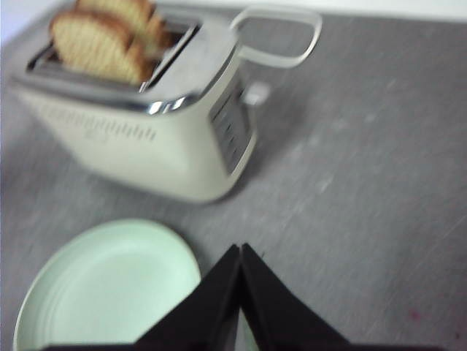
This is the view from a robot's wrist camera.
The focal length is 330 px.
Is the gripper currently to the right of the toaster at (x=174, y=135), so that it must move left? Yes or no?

yes

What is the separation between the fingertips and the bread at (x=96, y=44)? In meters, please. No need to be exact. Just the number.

0.27

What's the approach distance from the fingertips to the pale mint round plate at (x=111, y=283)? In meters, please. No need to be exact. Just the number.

0.20

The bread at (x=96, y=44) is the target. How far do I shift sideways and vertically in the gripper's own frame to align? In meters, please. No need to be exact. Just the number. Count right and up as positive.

[-0.13, 0.07]

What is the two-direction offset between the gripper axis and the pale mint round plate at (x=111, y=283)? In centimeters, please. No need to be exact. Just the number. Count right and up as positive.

[-15, -18]

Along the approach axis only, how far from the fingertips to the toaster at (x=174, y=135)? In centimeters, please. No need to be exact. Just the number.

19

